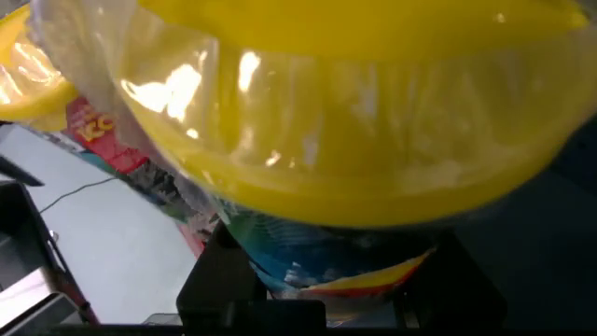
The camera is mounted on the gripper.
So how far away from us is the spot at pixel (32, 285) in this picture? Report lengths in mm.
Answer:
About 438 mm from the camera.
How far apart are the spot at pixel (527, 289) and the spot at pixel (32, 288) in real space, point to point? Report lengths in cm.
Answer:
approx 59 cm
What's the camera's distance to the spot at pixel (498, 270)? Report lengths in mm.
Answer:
Roughly 246 mm.
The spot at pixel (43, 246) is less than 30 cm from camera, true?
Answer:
no
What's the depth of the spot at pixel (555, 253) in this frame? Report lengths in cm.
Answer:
About 25 cm from the camera.
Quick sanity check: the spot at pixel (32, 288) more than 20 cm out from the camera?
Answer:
yes
